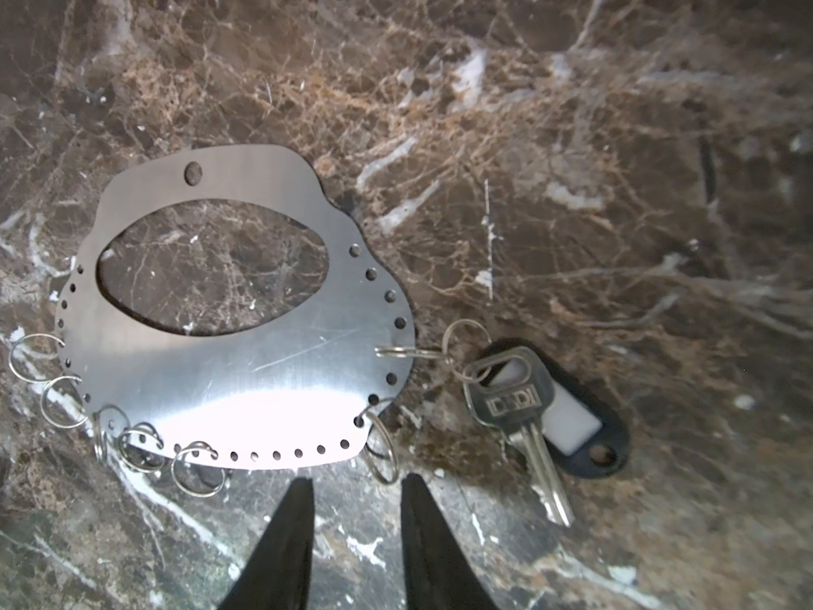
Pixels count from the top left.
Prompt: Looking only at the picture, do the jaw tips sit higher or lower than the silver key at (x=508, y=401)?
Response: Lower.

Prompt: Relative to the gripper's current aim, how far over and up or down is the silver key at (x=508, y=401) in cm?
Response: Right by 5 centimeters, up by 2 centimeters.

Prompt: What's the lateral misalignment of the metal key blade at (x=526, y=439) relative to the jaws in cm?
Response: Right by 5 centimeters.

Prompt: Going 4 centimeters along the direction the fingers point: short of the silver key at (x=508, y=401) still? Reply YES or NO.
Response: NO.

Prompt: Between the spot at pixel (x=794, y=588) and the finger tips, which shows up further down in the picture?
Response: The spot at pixel (x=794, y=588).

